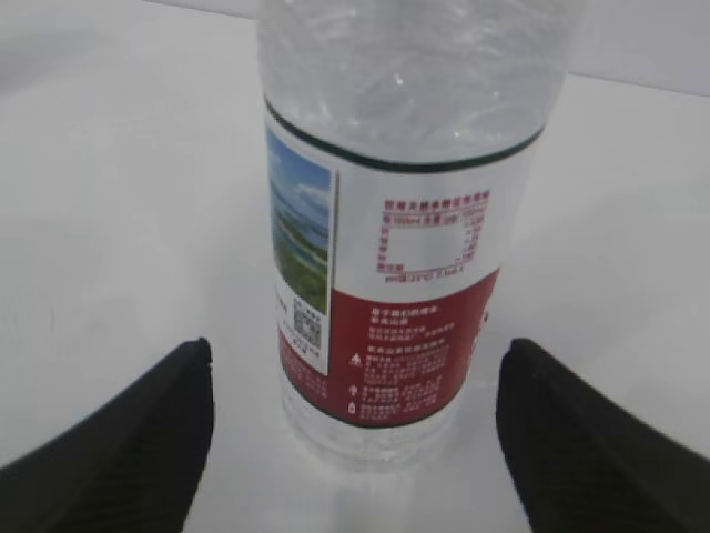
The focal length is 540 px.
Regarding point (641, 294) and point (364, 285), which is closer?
point (364, 285)

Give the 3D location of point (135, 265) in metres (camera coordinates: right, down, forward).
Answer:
(-0.101, 0.009, 0.250)

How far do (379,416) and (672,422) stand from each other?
121 mm

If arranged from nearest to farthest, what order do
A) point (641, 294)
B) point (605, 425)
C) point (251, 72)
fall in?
point (605, 425) → point (641, 294) → point (251, 72)

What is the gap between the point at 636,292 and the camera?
9.86 inches

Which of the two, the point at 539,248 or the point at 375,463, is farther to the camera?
the point at 539,248

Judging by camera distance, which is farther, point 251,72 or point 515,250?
point 251,72

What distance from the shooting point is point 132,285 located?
24.1cm

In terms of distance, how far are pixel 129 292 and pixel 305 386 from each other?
117 millimetres

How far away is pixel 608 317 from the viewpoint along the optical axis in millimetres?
239

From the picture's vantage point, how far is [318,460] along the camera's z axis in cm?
18.6

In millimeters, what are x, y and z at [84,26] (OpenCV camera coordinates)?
(-220, -177, 443)

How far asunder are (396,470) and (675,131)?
30.2 centimetres

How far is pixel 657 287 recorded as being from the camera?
0.254 meters

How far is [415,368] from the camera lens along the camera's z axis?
0.460 feet

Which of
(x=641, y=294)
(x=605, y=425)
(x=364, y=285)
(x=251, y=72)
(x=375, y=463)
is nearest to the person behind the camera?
(x=605, y=425)

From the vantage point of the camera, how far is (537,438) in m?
0.096

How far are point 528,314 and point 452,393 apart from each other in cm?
9.1

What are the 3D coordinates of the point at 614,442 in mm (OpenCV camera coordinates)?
(36, 27, 77)

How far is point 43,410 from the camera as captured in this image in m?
0.195

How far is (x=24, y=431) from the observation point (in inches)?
7.43

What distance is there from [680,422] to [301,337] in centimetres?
15.1

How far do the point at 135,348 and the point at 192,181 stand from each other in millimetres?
112
